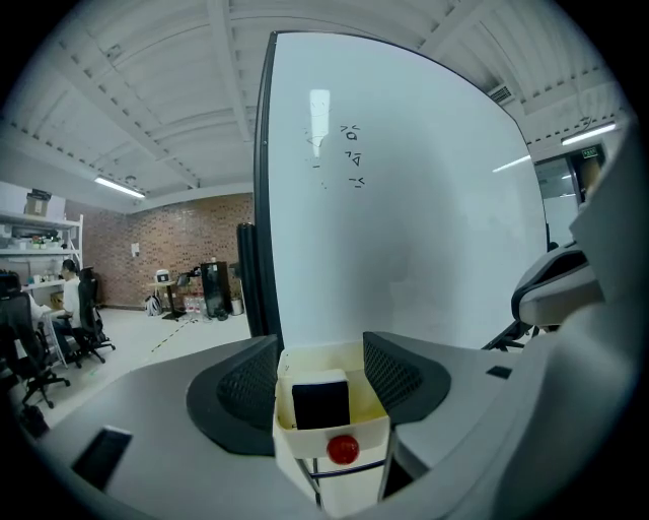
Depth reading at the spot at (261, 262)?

0.178 meters

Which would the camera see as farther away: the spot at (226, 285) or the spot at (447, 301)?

The spot at (226, 285)

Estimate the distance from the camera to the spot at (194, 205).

2.691 meters

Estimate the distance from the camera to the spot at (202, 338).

1.722 meters

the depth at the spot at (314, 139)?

0.182 meters

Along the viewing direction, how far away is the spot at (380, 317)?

0.200 meters

